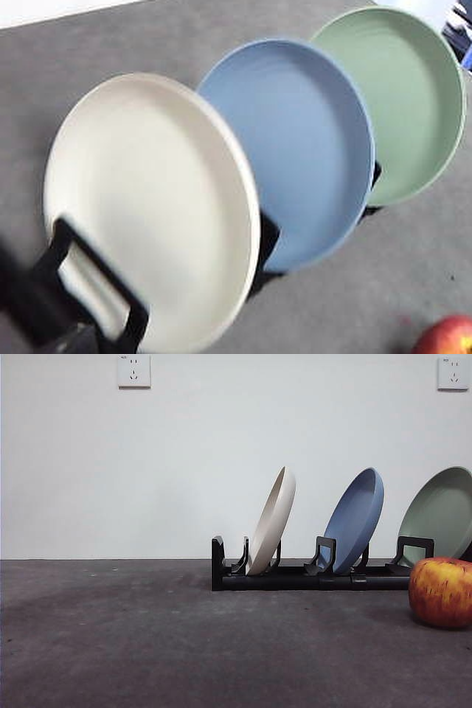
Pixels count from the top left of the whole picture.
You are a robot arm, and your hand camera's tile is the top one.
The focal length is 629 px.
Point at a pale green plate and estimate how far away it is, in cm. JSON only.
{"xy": [396, 106], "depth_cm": 64.7}
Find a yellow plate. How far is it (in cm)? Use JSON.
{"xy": [149, 214], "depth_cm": 49.1}
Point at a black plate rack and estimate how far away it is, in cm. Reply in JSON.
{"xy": [80, 300], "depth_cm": 49.1}
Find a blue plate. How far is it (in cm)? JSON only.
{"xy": [293, 147], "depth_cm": 56.4}
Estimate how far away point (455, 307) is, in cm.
64.1
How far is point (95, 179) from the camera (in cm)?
50.5
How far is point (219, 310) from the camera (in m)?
0.443
